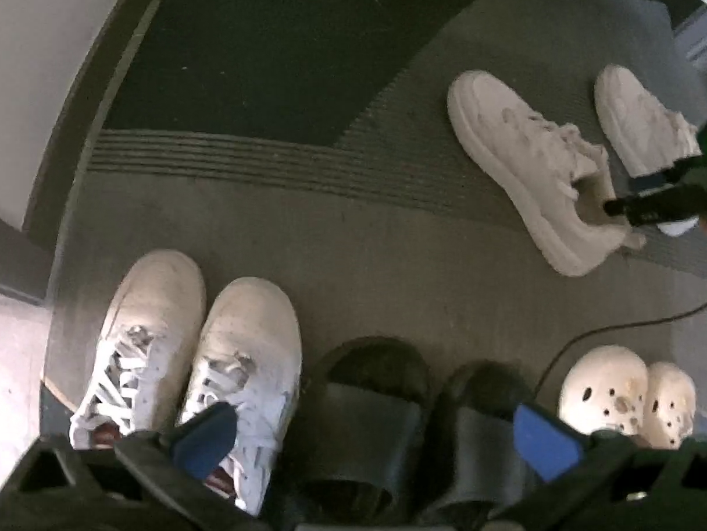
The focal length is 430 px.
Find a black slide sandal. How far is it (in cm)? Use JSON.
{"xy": [354, 435], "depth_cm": 37.8}
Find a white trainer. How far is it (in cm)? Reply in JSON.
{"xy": [535, 157], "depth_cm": 43.8}
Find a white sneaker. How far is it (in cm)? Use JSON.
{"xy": [248, 357], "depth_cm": 36.0}
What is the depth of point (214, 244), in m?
0.422
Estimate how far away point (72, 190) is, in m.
0.396
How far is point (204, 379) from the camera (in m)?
0.337
